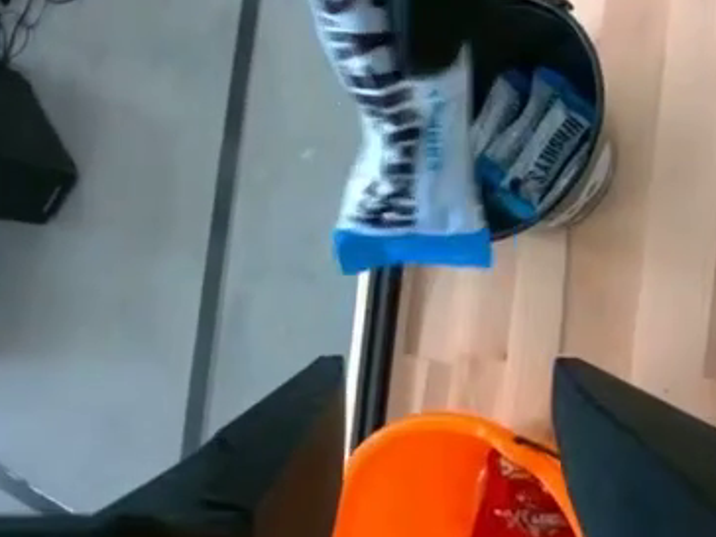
Question: Quick one: the spot at pixel column 166, row 486 nearer the lens than the spot at pixel column 482, row 237?
Answer: yes

Question: What is the depth value of the spot at pixel column 79, row 337 in metres?
Answer: around 2.192m

Question: What is the direct line distance between the spot at pixel column 166, row 486 and the spot at pixel column 482, row 237 in metres?
Answer: around 0.086m

Question: Compute the depth of the spot at pixel column 689, row 425 in camera coordinates. (Unit: metres)
Answer: around 0.077m

Question: Where along the depth axis is the spot at pixel column 290, row 136, counting from the camera in metres?
Answer: around 1.719m

Question: How far does the spot at pixel column 307, row 181 lie from the point of view of this shot in metres?
Answer: around 1.672m

Question: For this image, determine the depth of the spot at pixel column 549, row 67. (Unit: metres)
Answer: around 0.430m

